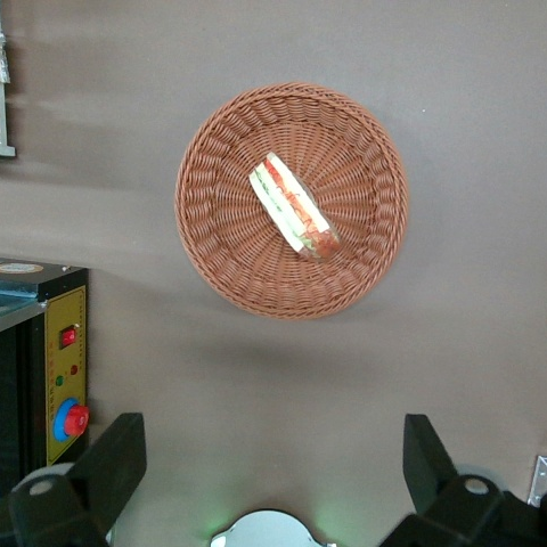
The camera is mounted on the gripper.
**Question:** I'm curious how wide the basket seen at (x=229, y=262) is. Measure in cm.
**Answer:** About 28.9 centimetres across.

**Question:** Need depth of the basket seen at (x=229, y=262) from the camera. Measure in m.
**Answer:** Looks like 0.605 metres.

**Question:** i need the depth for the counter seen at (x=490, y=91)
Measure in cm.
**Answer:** Looks like 57.2 centimetres.

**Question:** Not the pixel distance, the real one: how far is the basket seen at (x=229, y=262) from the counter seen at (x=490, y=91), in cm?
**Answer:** Somewhere around 41.1 centimetres.

